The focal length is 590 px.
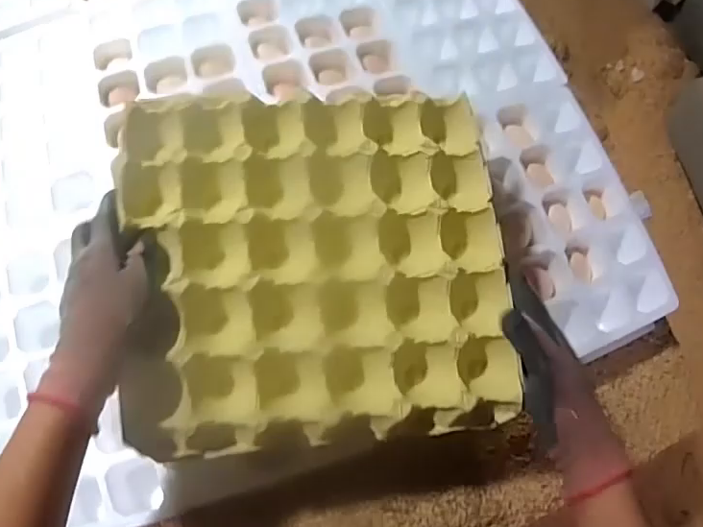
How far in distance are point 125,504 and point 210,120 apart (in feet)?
1.185

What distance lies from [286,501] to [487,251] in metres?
0.301

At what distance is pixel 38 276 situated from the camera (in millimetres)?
525

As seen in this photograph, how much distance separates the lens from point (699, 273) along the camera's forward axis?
139.4 centimetres

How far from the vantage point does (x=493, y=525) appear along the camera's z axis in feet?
1.839

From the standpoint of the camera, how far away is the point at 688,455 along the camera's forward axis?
1319 mm

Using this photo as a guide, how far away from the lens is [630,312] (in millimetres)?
591

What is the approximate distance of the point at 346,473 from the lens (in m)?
0.539

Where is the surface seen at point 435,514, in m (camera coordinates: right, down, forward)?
(0.084, 0.248, 0.543)

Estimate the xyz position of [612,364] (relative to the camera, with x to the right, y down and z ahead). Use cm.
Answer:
(30.2, 11.8, 63.0)

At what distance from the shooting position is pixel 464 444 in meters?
0.560

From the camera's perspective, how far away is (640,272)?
1.957 feet

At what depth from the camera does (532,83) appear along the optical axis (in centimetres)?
65.8

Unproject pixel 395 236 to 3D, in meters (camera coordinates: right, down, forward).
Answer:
(0.035, -0.022, 0.467)
